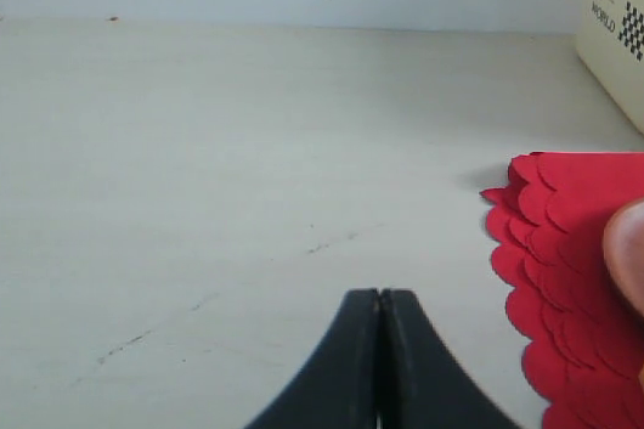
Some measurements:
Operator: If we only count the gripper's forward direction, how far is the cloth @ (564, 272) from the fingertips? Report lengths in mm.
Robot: Close to 218 mm.
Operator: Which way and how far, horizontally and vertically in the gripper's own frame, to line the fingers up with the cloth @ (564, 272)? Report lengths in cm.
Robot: It's 11.1 cm to the right and 11.2 cm down in the gripper's frame.
